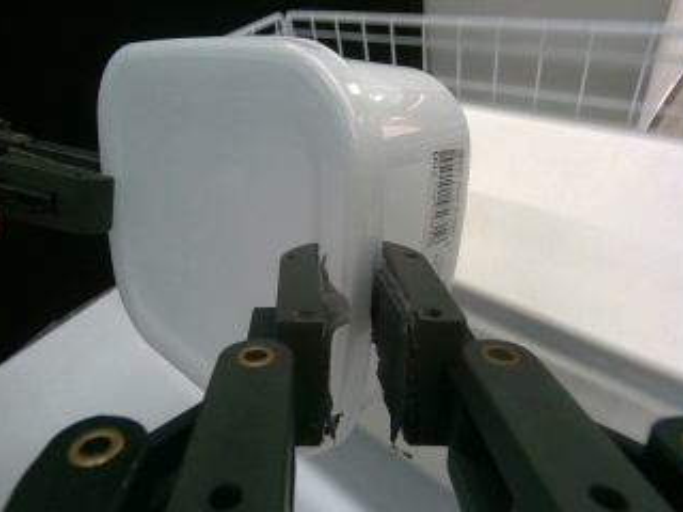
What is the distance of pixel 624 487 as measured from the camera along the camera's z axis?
0.049 meters

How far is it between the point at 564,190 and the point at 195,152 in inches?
6.67

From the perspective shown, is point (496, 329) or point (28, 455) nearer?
point (496, 329)

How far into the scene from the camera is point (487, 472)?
0.219 ft

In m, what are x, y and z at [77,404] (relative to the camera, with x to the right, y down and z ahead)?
(-0.245, 0.138, 0.413)

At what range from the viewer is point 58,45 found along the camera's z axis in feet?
2.068

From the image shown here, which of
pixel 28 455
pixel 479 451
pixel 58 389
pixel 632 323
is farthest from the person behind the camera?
pixel 58 389

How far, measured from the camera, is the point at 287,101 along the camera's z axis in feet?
0.372

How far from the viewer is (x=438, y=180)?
0.140m

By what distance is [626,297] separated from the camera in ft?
0.570

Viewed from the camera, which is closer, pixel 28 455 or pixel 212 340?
pixel 212 340

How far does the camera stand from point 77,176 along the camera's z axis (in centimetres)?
19.5

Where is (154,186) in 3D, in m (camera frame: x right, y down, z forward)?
(-0.075, -0.028, 0.181)

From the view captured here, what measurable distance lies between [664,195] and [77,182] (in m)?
0.258

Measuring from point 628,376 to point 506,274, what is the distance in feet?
0.175

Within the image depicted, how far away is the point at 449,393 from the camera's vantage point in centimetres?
7.7

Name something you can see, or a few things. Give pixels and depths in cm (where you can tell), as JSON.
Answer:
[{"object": "white wire basket", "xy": [517, 54]}, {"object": "container", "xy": [263, 182], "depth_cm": 13.8}]

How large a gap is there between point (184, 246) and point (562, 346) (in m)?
0.145
